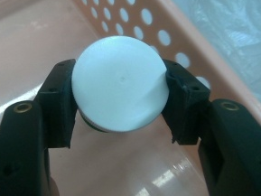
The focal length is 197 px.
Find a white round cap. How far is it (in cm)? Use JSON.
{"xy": [119, 87], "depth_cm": 7.4}
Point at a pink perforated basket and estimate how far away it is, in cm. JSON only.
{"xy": [131, 6], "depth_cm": 11.2}
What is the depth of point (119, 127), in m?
0.07
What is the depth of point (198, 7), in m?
0.19
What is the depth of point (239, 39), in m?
0.19
